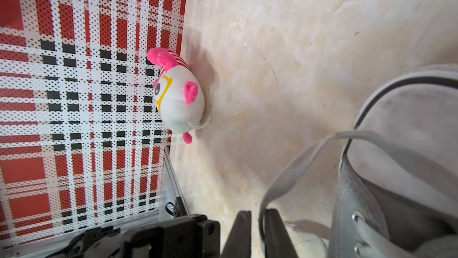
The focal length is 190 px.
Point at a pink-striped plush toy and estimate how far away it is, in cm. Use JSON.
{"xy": [178, 97], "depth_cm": 32.9}
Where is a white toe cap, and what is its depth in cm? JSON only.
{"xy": [435, 126], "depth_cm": 8.0}
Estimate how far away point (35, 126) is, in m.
0.474
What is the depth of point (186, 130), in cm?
37.1
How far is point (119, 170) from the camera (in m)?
0.634
